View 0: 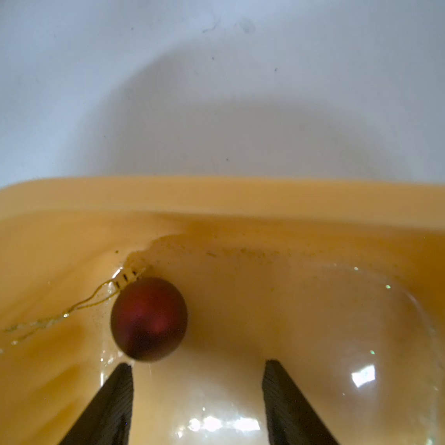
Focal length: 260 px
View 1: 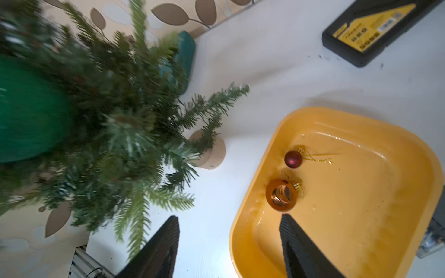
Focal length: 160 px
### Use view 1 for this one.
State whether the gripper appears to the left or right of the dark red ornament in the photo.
left

